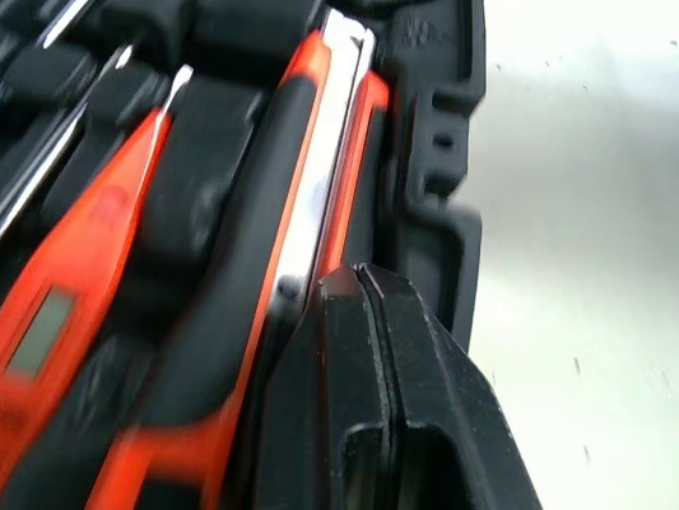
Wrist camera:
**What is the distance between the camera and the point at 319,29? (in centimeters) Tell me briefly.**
From the lens, the point at 319,29 is about 14.1 cm away.

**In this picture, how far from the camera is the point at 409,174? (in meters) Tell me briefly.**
The range from the camera to the point at 409,174 is 0.112 m.

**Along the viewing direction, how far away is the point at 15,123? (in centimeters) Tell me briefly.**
The z-distance from the camera to the point at 15,123 is 11.9 cm.

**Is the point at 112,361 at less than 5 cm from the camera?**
Nope.

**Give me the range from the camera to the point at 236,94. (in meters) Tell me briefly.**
Relative to the camera, the point at 236,94 sits at a depth of 0.124 m.

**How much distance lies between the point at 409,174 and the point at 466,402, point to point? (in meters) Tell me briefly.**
Between the point at 409,174 and the point at 466,402, the distance is 0.062 m.

